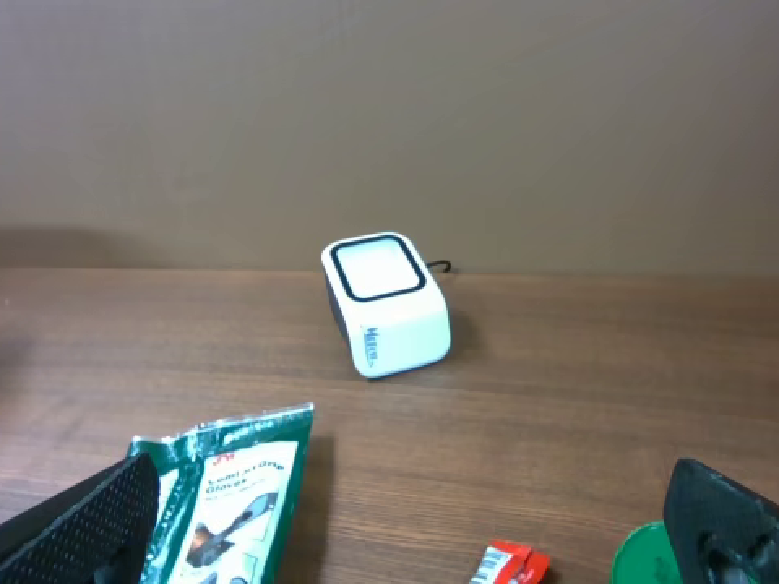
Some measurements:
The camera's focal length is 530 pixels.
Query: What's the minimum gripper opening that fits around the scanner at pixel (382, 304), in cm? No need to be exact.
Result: 9 centimetres
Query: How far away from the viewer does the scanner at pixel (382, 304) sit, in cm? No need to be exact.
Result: 45 centimetres
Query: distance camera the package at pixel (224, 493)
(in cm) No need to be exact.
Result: 31 centimetres
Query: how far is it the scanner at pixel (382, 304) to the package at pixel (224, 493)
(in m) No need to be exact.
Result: 0.19 metres
